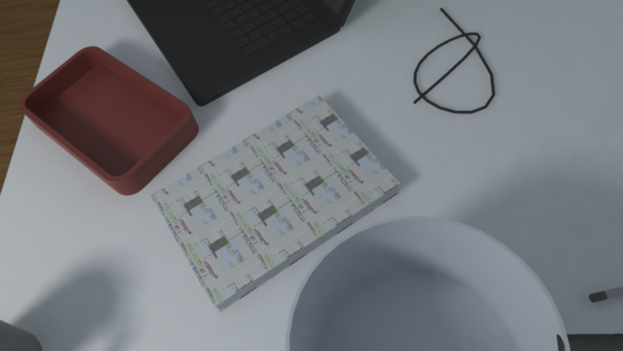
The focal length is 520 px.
pixel (x=153, y=155) depth estimate: 60 cm
distance camera to the tray seen at (x=110, y=118): 67 cm
depth of the book seen at (x=272, y=200): 56 cm
pixel (x=169, y=304) distance to camera: 53 cm
pixel (x=590, y=241) vs pixel (x=240, y=29) nearer: pixel (x=590, y=241)
pixel (x=387, y=288) depth from viewpoint: 51 cm
viewer distance to pixel (x=401, y=34): 69 cm
pixel (x=51, y=36) depth: 77 cm
